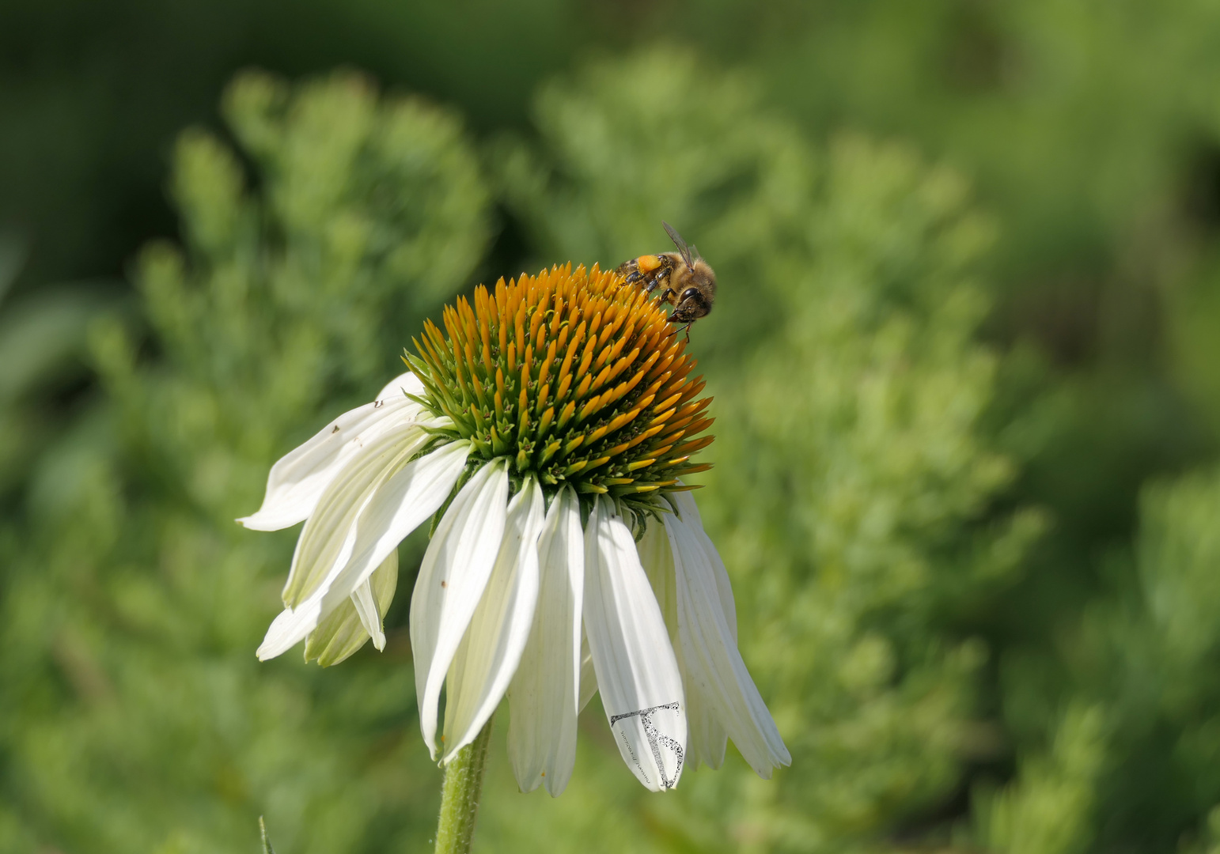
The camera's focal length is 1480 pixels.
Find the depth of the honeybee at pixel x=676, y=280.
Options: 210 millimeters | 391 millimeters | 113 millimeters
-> 210 millimeters
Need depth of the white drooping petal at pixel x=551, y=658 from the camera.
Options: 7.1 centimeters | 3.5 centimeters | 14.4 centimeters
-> 14.4 centimeters
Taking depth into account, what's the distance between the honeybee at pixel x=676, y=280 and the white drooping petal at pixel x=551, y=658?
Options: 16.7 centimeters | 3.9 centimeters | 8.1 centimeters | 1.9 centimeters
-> 8.1 centimeters
